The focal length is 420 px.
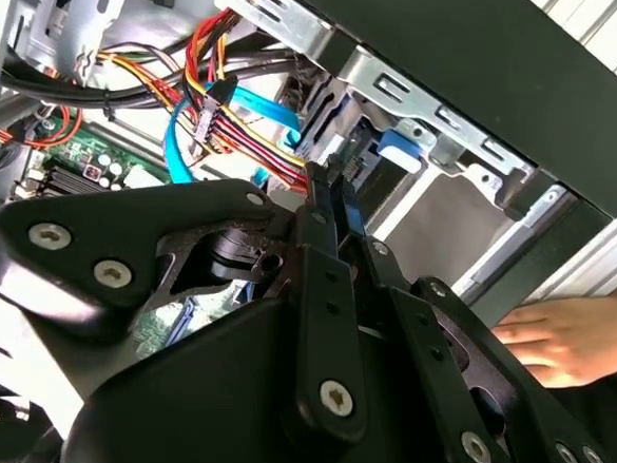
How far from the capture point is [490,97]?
0.137m

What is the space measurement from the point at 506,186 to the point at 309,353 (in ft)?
0.429

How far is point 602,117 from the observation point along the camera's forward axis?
0.142 meters

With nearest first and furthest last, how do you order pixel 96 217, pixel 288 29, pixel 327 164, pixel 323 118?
pixel 96 217, pixel 288 29, pixel 327 164, pixel 323 118

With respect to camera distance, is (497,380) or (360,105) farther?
(360,105)

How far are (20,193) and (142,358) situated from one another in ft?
0.932

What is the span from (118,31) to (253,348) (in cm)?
27.2

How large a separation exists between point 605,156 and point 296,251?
12.3 cm

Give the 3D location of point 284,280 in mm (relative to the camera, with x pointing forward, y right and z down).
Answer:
(100, -6, 12)

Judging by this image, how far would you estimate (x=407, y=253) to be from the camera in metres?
0.273

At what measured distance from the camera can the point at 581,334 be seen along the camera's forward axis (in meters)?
0.394

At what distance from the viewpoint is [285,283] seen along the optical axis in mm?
98

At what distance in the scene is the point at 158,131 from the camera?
0.302 m

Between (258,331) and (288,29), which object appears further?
(288,29)

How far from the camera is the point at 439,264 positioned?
236mm

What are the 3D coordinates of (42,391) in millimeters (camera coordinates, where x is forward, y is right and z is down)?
(70, -45, 27)

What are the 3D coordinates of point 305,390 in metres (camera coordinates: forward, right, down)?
(0.063, 0.000, 0.024)

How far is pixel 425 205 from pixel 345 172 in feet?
0.409

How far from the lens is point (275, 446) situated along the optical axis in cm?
6.1

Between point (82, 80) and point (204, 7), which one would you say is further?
point (204, 7)

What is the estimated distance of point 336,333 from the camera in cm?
7.7

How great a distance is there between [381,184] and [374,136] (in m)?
0.021

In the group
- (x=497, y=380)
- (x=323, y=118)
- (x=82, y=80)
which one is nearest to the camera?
(x=497, y=380)
